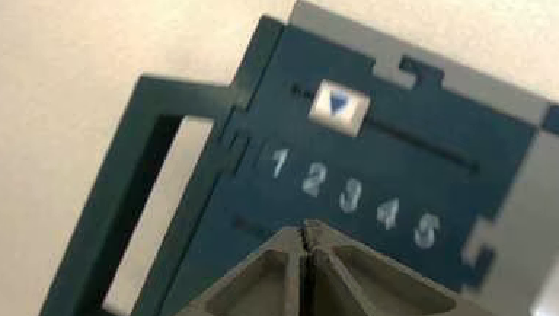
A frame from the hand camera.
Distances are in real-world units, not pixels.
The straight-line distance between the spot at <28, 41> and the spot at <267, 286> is 30.5 centimetres.
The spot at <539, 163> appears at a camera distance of 22.1 centimetres.
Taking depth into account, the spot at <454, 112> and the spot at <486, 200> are 3.3 centimetres apart.
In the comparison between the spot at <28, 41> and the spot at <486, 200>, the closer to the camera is the spot at <486, 200>.
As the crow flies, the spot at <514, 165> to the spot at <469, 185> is 1.7 centimetres.
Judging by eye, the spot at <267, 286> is 10.2 centimetres from the camera.
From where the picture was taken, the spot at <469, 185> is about 22.6 centimetres away.
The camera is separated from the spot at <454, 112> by 22.6 centimetres.
